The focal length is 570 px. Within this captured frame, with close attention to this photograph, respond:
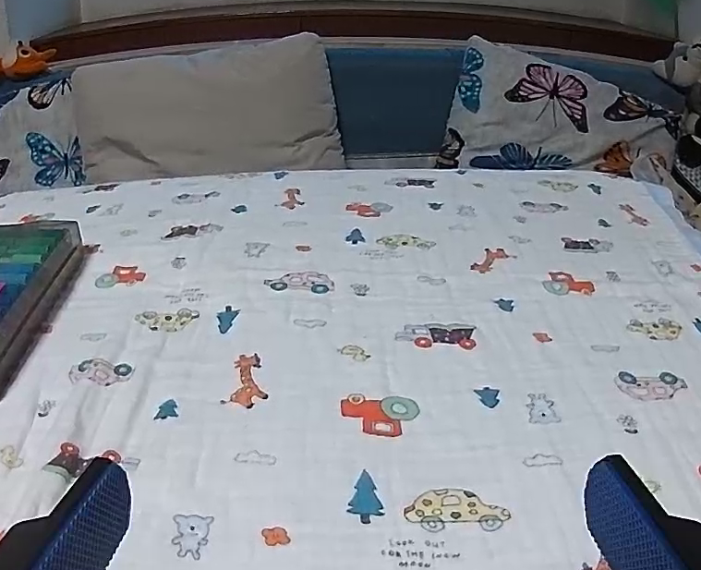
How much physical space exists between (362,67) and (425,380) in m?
1.105

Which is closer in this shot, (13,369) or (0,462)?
(0,462)

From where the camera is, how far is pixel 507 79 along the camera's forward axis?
4.003ft

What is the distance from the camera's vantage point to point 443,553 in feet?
0.796

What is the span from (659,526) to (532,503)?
0.690 ft

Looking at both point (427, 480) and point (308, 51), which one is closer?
point (427, 480)

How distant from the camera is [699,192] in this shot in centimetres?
121.6

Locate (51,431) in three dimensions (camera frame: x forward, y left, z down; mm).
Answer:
(304, 182, 88)

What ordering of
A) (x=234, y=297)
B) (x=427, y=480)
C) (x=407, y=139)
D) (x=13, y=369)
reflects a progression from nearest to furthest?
(x=427, y=480) < (x=13, y=369) < (x=234, y=297) < (x=407, y=139)

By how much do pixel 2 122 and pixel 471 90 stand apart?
1128 mm

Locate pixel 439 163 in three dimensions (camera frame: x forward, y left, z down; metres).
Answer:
(1.305, -0.207, -0.286)

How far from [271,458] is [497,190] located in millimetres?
434

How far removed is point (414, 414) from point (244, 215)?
0.307 m

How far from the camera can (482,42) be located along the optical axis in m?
1.256

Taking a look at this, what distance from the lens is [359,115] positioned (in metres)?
1.323

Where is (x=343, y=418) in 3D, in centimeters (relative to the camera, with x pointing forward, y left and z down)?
(32.2, 0.4, 7.6)

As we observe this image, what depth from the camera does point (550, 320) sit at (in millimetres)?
403

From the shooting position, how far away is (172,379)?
0.352 metres

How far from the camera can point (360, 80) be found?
1.299 m

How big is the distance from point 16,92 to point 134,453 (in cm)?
125.9

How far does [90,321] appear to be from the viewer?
406 mm

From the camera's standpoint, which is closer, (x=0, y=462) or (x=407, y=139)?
(x=0, y=462)

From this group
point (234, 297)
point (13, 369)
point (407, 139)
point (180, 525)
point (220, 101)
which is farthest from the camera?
point (407, 139)
